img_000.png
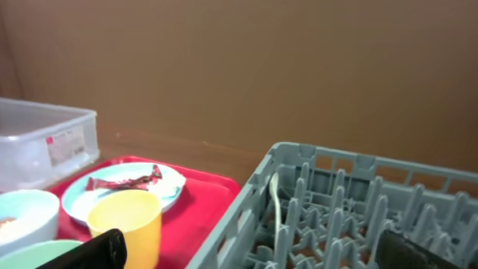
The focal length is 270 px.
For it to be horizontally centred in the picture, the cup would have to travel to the right.
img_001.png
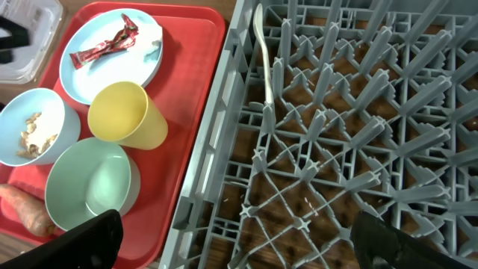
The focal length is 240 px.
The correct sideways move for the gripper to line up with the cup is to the left.
